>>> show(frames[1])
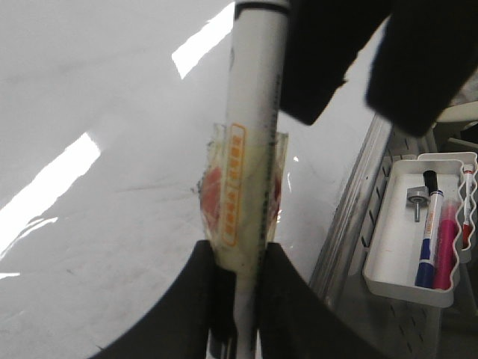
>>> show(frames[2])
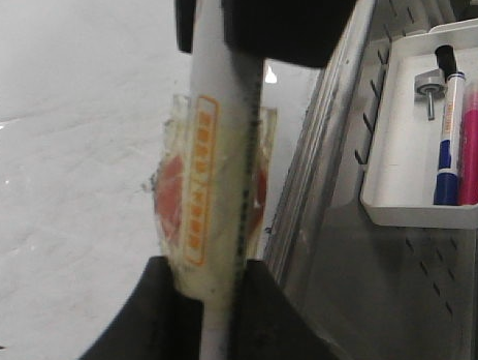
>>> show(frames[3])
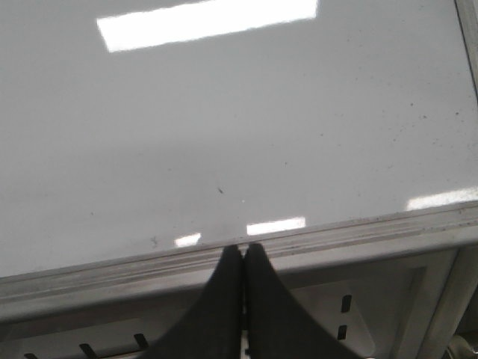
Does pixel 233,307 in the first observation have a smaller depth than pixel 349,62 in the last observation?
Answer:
Yes.
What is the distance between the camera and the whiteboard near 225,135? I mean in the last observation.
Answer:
Roughly 19.3 centimeters.
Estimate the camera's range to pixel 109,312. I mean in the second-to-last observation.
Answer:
Roughly 18.4 centimeters.
